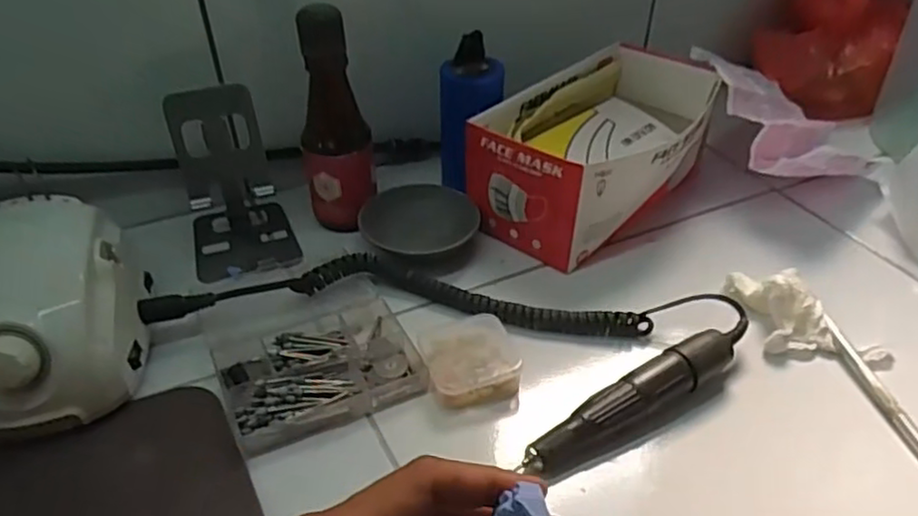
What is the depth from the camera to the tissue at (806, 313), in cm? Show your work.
Edges: (727, 275), (891, 368)
Physical size across the view ≈ 12.2 cm
Apparent size = √((891 − 727)² + (368 − 275)²) = 189 px
Focal length ≈ 680 px
Depth = focal length × physical size / apparent size = 680 × 12.2 / 189 = 43.9 cm
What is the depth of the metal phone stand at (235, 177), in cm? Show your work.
Edges: (210, 86), (251, 272)
Physical size across the view ≈ 13.9 cm
Apparent size = √((251 − 210)² + (272 − 86)²) = 190 px
Depth = focal length × physical size / apparent size = 680 × 13.9 / 190 = 49.7 cm
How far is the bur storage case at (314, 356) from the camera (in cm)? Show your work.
Edges: (224, 412), (414, 343)
Physical size across the view ≈ 13.0 cm
Apparent size = √((414 − 224)² + (412 − 343)²) = 202 px
Depth = focal length × physical size / apparent size = 680 × 13.0 / 202 = 43.8 cm
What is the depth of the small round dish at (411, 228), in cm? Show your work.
Edges: (358, 223), (480, 223)
Physical size across the view ≈ 9.4 cm
Apparent size = 480 − 358 = 122 px
Depth = focal length × physical size / apparent size = 680 × 9.4 / 122 = 52.4 cm
